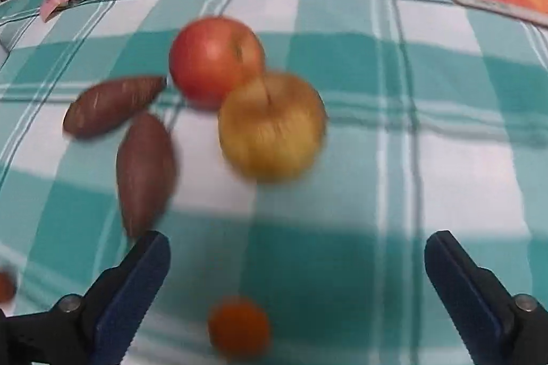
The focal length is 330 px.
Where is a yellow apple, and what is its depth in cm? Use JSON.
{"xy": [274, 116], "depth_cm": 17.1}
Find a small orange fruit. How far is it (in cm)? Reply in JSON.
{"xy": [238, 324], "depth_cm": 14.0}
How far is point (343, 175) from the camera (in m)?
0.20
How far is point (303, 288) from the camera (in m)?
0.17
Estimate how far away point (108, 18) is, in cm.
33.5
